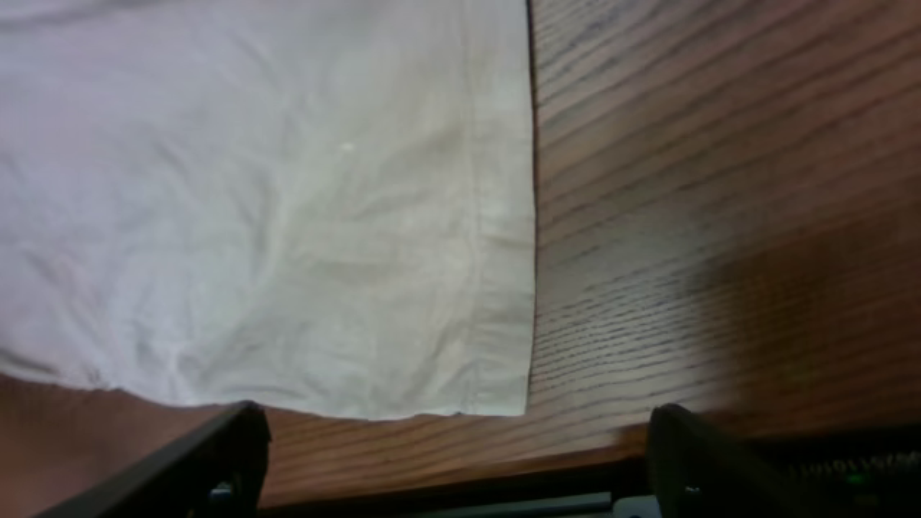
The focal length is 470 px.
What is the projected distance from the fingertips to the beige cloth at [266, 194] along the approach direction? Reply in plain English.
Roughly 168 millimeters.

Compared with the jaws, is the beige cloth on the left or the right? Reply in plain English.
I'm going with left.

